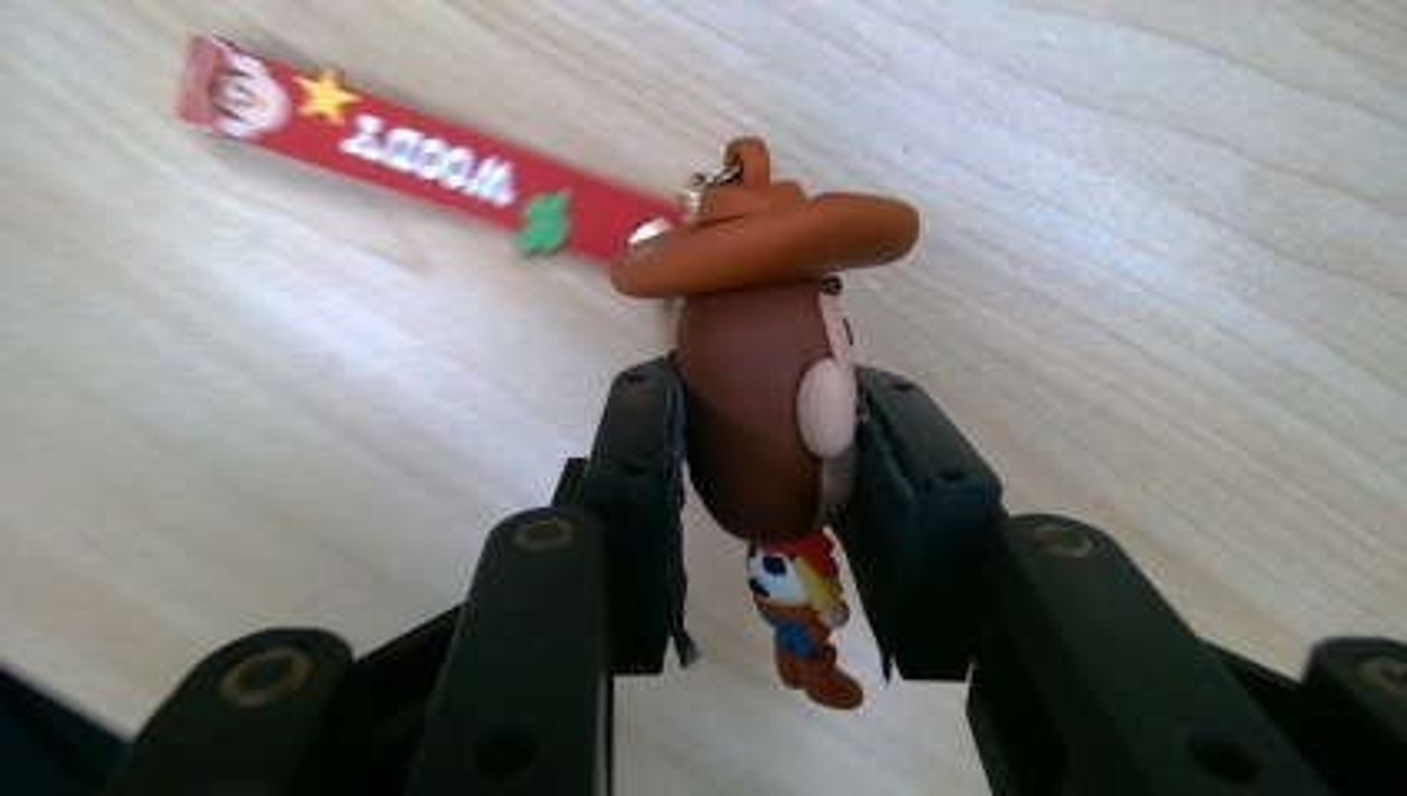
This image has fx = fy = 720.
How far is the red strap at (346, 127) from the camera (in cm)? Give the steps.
Real size ≈ 8.7 cm
Endpoints: (187, 69), (626, 231)
Size in the image = sqrt((626 - 187)^2 + (231 - 69)^2) = 468 px
Depth = focal length * real size / size in the image = 720 * 8.7 / 468 = 13.4 cm
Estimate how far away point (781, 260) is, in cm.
9.1
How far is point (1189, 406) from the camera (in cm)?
15.1
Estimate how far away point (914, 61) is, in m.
0.145
